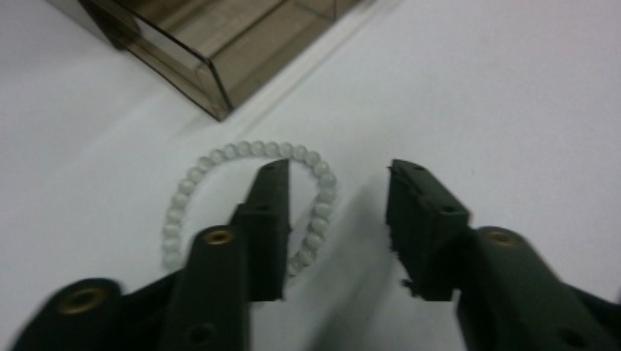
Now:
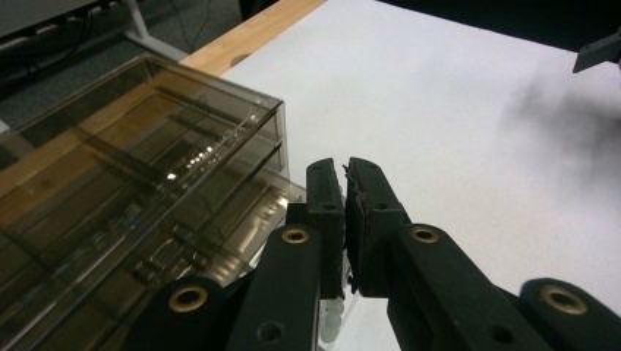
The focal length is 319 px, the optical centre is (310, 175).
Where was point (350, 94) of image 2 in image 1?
out of view
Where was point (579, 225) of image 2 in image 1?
out of view
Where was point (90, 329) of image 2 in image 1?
out of view
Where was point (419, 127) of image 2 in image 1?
out of view
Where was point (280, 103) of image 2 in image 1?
out of view
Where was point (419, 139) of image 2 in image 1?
out of view
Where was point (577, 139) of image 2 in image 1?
out of view
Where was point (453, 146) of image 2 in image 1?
out of view
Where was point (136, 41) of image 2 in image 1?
out of view
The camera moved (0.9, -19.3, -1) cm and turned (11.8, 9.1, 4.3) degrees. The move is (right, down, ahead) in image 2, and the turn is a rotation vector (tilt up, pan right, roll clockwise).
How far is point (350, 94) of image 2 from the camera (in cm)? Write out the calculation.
In image 1: out of view, so can't triangulate
Depth by eye ≈ 38.6 cm
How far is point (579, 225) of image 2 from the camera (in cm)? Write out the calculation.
In image 1: out of view, so can't triangulate
Depth by eye ≈ 27.7 cm
